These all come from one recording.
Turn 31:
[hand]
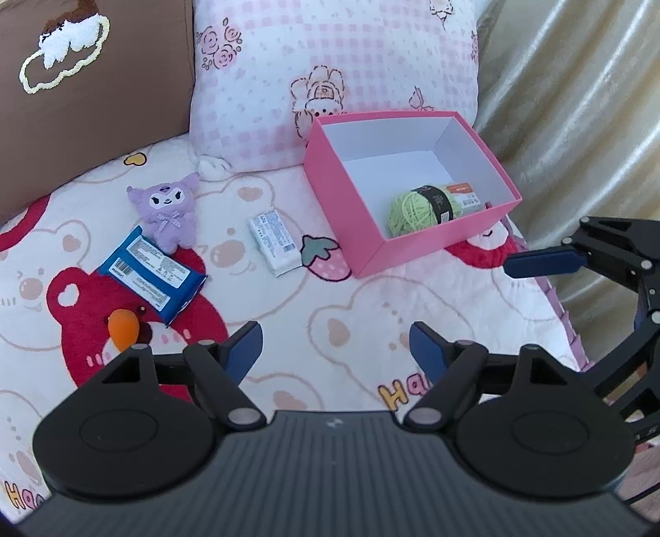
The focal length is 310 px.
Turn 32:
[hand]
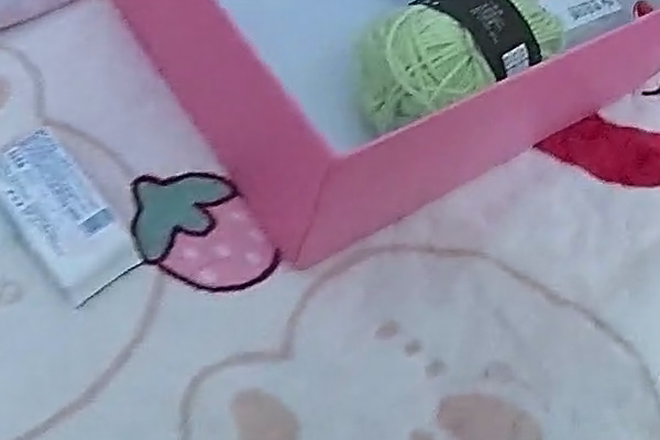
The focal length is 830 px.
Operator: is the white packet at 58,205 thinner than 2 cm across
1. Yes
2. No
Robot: 2
